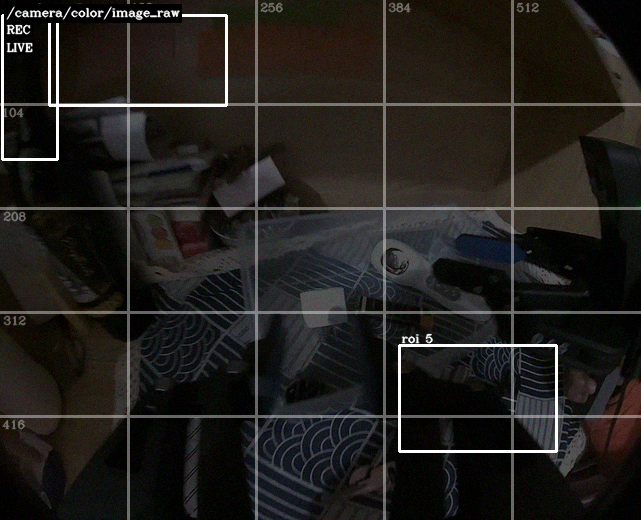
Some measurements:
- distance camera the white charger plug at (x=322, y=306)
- 0.194 m.
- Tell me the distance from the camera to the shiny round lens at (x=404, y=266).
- 0.246 m.
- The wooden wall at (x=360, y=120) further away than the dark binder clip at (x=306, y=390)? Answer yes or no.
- Yes.
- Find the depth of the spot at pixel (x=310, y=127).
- 0.278 m.
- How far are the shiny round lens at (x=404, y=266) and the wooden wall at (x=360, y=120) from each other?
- 0.196 m.
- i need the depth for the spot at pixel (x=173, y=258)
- 0.227 m.
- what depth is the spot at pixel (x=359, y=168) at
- 0.334 m.
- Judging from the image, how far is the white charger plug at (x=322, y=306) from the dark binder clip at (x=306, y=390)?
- 0.069 m.
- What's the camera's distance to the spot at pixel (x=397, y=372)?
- 0.078 m.
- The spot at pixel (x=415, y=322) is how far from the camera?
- 0.220 m.
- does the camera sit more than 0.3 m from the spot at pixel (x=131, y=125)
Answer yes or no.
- No.
